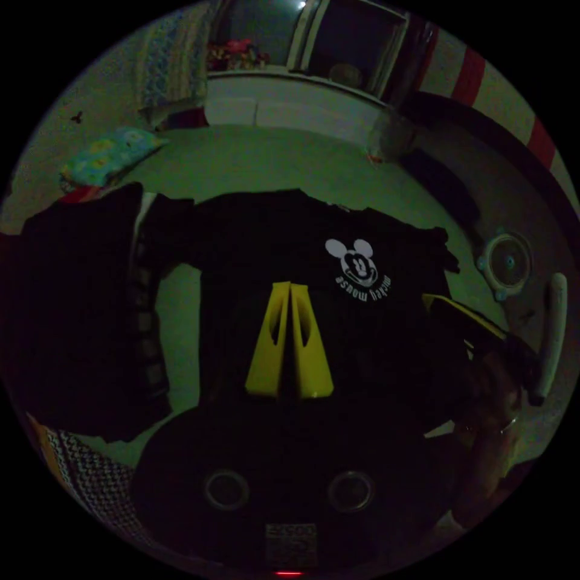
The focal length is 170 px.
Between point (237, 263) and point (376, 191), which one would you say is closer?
point (237, 263)

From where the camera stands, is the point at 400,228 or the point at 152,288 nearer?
the point at 152,288

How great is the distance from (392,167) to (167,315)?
1.622 metres

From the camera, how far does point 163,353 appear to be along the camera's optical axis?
244 mm

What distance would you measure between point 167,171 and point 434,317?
1.109 metres

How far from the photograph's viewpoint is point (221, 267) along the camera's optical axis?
1.071 feet

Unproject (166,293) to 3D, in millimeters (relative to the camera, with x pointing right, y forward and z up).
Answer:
(-251, 285, 4)

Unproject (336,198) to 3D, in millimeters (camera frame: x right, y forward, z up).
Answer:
(155, 529, 340)

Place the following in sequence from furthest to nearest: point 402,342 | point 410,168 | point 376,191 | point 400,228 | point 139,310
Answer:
point 410,168, point 376,191, point 400,228, point 402,342, point 139,310

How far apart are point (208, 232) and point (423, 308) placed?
1.873 feet

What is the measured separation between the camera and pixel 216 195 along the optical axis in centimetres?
43.5

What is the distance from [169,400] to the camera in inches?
8.57

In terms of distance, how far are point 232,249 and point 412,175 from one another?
5.305 feet

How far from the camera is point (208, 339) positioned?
0.269 meters

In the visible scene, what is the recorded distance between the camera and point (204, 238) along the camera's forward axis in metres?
0.337

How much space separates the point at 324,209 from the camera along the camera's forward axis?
0.450m

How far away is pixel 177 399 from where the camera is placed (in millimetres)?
222

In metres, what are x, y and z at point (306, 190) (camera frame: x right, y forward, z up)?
(0.050, 0.520, 0.361)

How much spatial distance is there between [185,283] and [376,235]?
1.686ft

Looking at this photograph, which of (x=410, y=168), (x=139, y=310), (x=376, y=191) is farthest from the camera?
(x=410, y=168)

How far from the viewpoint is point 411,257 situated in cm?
44.5

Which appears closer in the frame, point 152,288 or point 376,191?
point 152,288

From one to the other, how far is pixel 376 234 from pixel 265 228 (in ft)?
1.069
